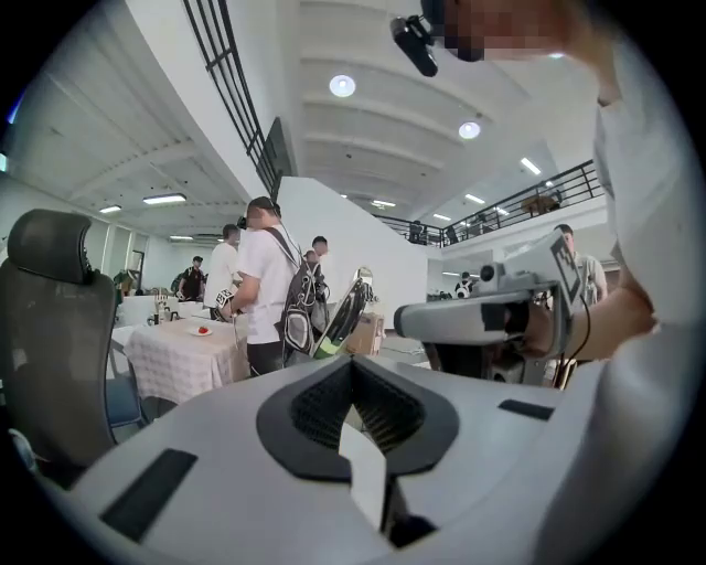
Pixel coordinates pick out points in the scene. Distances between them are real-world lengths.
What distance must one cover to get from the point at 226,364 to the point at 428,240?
717.3 cm

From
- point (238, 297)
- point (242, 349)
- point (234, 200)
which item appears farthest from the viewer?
point (234, 200)

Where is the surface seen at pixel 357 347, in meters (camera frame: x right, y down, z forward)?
(0.096, 1.007, 2.310)

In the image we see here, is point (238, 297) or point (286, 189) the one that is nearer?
point (238, 297)

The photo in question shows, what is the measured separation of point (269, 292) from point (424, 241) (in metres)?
6.70

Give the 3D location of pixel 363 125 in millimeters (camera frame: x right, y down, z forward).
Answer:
(354, -4442, 3812)

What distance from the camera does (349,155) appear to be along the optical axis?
4.99 meters

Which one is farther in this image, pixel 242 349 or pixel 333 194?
pixel 333 194

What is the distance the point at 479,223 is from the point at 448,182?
2059 mm

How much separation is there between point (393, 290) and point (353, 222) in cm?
195.7

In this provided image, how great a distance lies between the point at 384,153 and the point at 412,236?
3.21 meters

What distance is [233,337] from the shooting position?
2.914 ft

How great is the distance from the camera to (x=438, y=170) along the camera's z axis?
5221mm

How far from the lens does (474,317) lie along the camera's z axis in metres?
0.10

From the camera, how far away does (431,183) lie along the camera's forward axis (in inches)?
235.83

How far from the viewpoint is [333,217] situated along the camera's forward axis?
12.483 ft

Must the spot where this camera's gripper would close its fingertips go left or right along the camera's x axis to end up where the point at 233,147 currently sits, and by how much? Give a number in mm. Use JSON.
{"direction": "left", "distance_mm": 1520}

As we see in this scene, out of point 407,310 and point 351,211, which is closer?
point 407,310

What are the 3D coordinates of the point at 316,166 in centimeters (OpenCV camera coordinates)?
(-131.8, -419.4, 547.0)

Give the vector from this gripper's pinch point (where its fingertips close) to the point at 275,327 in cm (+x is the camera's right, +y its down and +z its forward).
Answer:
(-38.5, 19.1, 65.4)

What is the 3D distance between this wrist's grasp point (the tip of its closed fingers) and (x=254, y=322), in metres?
0.82

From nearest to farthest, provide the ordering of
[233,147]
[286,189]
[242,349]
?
[242,349] < [233,147] < [286,189]

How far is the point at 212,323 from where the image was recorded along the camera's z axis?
1.04 m

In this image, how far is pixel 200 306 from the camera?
1.93 meters

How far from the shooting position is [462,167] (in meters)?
4.81

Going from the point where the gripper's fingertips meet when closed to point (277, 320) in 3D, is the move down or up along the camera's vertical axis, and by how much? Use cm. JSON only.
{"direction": "down", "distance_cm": 15.9}

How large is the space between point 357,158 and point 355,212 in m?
2.83
